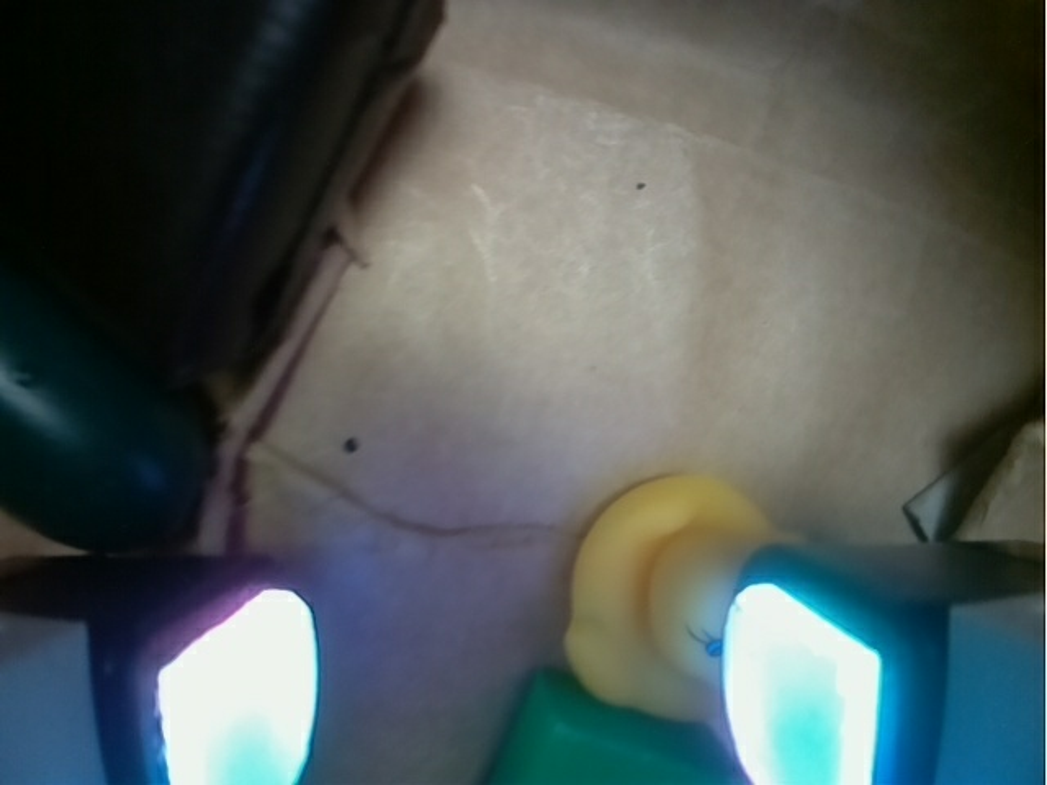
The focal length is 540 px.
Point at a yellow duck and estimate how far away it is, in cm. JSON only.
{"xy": [663, 555], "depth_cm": 7.0}
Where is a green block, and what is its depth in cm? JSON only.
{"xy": [568, 740], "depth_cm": 6.7}
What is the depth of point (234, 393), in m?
0.075
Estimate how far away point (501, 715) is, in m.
0.078
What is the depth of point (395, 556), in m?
0.077
